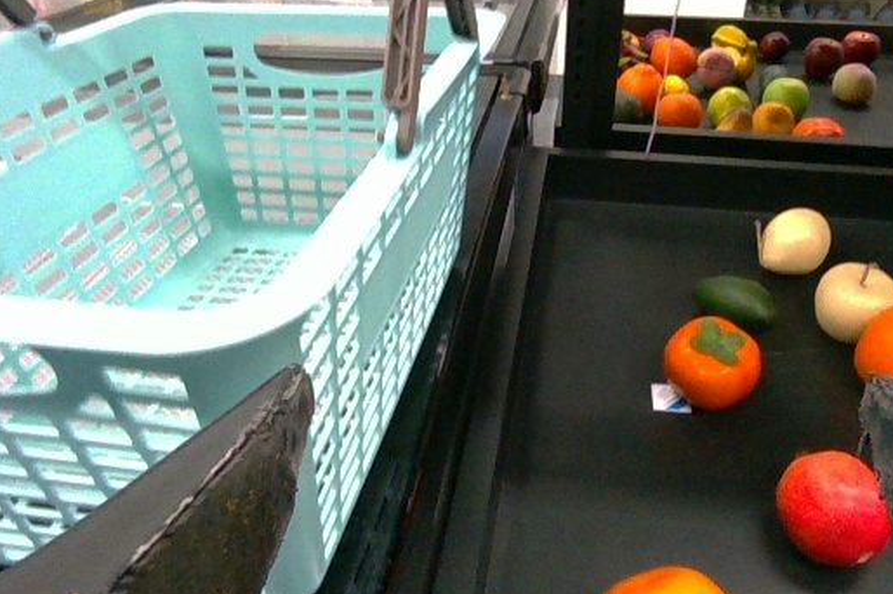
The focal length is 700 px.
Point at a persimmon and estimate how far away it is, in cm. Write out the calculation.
Pixel: (714, 363)
Opposite edges: (679, 327), (748, 396)
Size in the image = sqrt((748 - 679)**2 + (396 - 327)**2) = 98 px
Actual size ~ 8.6 cm
Depth = focal length * actual size / size in the image = 700 * 8.6 / 98 = 61.4 cm
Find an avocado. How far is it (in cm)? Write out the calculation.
Pixel: (734, 301)
Opposite edges: (697, 284), (777, 315)
Size in the image = sqrt((777 - 697)**2 + (315 - 284)**2) = 86 px
Actual size ~ 8.7 cm
Depth = focal length * actual size / size in the image = 700 * 8.7 / 86 = 70.8 cm
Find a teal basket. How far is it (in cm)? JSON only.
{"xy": [197, 223], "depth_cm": 51.8}
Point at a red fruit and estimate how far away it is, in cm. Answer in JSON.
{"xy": [833, 509], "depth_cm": 48.5}
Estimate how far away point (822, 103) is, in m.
1.385
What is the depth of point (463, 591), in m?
0.407
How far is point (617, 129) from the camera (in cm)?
103.5
